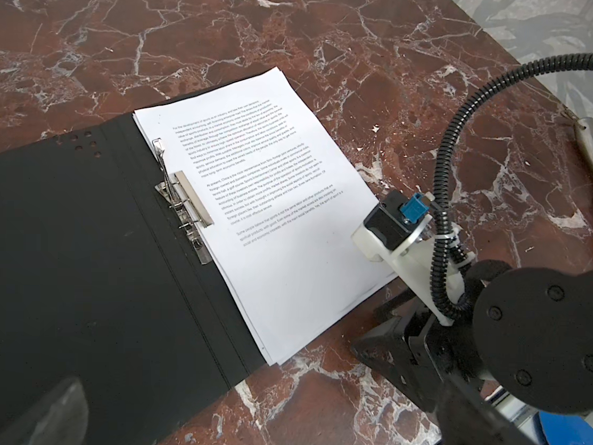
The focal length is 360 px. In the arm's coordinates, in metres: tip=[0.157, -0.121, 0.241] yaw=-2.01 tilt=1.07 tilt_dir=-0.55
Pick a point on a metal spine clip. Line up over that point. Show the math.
Metal spine clip: at (174, 187)
Spot straight below the gripper: (196, 436)
Offset right in the picture ≈ -0.042 m
Offset up in the picture ≈ 0.214 m
Picture right, in the arm's axes = (cos(yaw), sin(yaw)) = (cos(-2.01), sin(-2.01)) = (-0.425, -0.905)
Picture up, in the arm's axes = (-sin(yaw), cos(yaw)) = (0.905, -0.425)
Move = offset right · picture right + offset up · picture up = -0.042 · (-0.425, -0.905) + 0.214 · (0.905, -0.425) = (0.212, -0.053) m
Target = tip + move = (0.157, -0.121) + (0.212, -0.053) = (0.369, -0.174) m
Distance to move = √(0.212² + (-0.053)²) = 0.219 m
Lined up already (within 0.02 m)? 0.219 ≥ 0.02, so no
